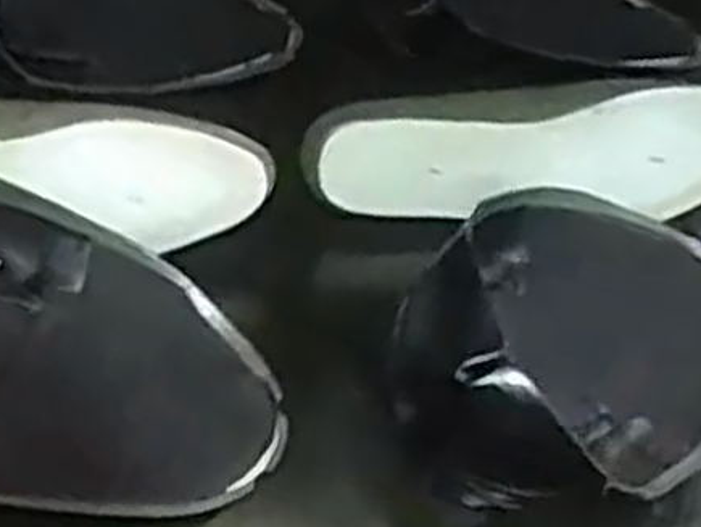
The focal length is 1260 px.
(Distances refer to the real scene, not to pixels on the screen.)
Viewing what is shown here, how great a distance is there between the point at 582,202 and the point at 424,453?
0.746 ft

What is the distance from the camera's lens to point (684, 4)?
1075 millimetres

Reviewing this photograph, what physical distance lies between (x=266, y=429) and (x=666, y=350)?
0.803 ft

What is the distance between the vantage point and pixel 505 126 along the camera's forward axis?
0.812m

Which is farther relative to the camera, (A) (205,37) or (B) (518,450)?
(A) (205,37)

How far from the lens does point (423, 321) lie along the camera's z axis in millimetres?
700

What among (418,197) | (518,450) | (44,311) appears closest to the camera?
(518,450)

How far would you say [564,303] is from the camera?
765 millimetres

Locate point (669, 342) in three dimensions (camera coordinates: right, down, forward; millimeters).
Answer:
(192, 48, 763)

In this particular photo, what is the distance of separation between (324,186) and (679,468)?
0.287m

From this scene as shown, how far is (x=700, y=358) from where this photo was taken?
764mm

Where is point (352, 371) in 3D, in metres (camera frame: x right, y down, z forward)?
(0.001, 0.060, 0.702)

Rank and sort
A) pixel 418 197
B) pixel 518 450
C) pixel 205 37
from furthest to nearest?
pixel 205 37, pixel 418 197, pixel 518 450

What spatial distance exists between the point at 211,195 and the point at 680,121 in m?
0.304

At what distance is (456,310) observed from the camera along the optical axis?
0.690 m

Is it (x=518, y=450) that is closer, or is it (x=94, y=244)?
(x=518, y=450)

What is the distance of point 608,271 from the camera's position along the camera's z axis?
2.613ft

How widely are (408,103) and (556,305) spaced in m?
0.168

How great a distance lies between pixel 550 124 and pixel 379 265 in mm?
144

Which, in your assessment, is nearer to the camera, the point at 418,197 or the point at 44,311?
the point at 44,311

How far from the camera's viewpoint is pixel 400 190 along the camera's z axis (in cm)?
82.0

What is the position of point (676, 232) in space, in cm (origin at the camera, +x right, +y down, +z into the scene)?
(21.7, -2.0, 84.9)

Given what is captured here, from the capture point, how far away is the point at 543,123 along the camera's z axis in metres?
0.809
